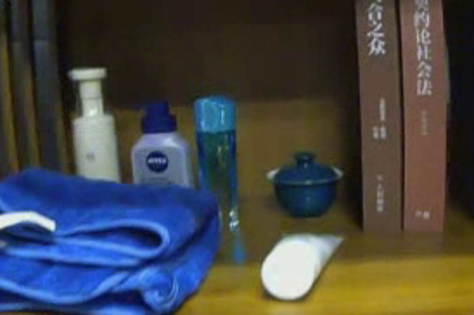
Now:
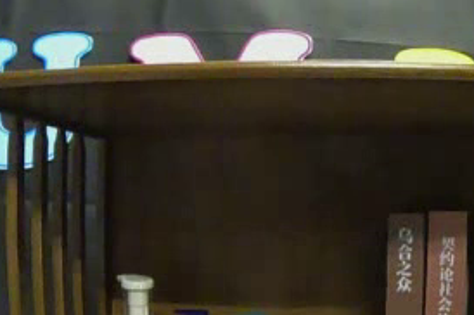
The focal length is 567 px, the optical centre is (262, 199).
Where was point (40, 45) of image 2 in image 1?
out of view
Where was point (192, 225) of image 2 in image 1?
[151, 26]
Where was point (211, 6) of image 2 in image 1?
out of view
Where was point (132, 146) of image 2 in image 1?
out of view
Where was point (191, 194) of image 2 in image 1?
out of view
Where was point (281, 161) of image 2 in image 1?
out of view
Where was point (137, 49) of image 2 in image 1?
out of view
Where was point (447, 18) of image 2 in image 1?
out of view
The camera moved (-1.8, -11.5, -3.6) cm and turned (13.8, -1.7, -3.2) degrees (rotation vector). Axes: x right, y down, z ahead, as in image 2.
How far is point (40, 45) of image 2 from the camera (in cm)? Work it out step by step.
In image 1: out of view, so can't triangulate
Estimated depth ≈ 109.9 cm
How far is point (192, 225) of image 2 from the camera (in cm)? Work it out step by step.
In image 1: (151, 26)
Lens distortion: too large to triangulate
Estimated depth ≈ 71.7 cm
